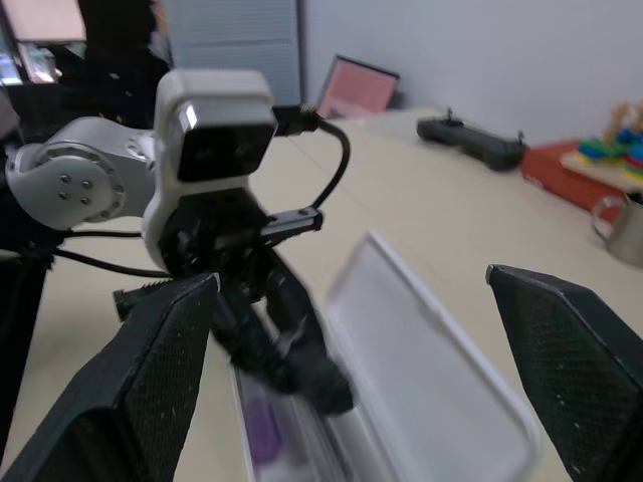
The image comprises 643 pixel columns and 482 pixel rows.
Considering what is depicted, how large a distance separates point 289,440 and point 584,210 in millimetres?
524

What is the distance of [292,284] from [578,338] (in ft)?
0.43

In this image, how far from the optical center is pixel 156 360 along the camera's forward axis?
6.6 centimetres

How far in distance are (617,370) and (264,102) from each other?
0.15 m

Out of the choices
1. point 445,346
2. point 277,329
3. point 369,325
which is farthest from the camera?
point 369,325

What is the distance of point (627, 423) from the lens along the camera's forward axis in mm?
58

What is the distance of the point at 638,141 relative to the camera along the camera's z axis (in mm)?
547

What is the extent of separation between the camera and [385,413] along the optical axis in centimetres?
26.6

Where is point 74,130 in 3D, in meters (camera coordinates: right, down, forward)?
(-0.148, -0.068, 0.240)

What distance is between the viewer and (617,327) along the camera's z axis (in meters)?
0.07

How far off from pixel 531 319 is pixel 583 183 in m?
0.58

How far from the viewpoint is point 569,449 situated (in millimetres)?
70

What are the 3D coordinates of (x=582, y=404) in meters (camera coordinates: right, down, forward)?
(0.046, 0.028, 0.067)

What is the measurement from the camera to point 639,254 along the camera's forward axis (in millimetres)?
440

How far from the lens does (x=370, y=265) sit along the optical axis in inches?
12.26

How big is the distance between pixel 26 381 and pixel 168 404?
0.33 m

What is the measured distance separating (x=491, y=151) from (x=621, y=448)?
0.68 meters

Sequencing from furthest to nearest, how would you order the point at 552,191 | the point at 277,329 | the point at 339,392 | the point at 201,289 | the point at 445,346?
the point at 552,191 > the point at 445,346 > the point at 277,329 > the point at 339,392 > the point at 201,289

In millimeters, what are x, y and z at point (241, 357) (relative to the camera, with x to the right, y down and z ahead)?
(-31, 48, 163)

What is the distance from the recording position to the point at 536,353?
8.1 centimetres

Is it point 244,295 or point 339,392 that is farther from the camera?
point 244,295

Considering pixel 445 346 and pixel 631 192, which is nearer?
pixel 445 346
